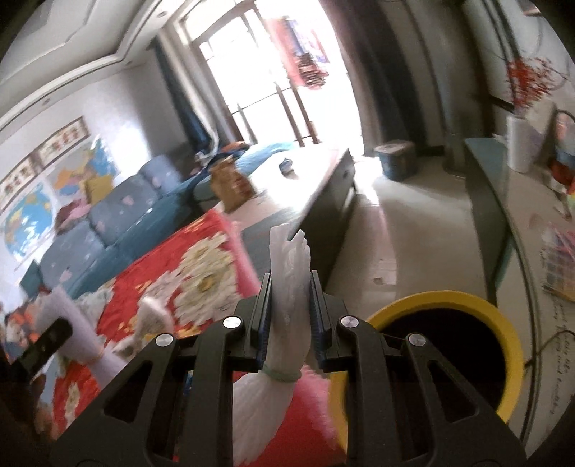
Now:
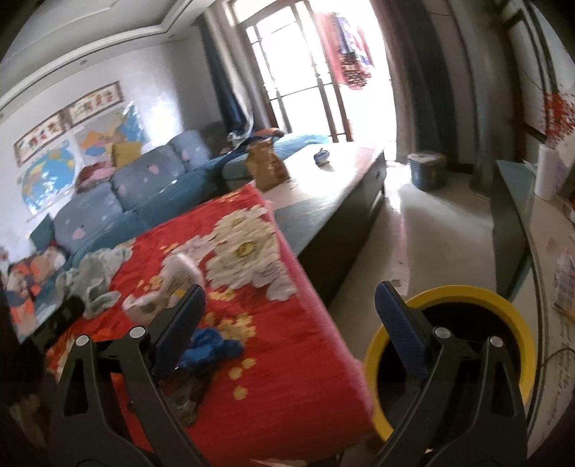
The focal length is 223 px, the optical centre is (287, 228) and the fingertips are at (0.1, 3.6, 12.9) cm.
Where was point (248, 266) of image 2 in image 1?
[209, 300]
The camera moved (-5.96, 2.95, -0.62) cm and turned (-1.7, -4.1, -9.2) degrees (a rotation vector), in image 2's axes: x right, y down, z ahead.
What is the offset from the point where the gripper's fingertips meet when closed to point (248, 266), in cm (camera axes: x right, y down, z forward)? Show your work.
In image 1: (209, 300)
Lens distortion: too large to triangulate
Depth ≈ 37.5 cm
Right of the camera = (x - centre x) × depth / focal length = (248 - 287) × 37.5 / 223 = -6.6 cm
Down from the camera = (y - centre y) × depth / focal length = (266 - 228) × 37.5 / 223 = 6.4 cm
Offset = (right, down, depth) - fingertips = (-6.6, 6.4, 37.5) - (0.1, 3.6, 12.9) = (-6.7, 2.8, 24.6) cm
Between the fingers? no
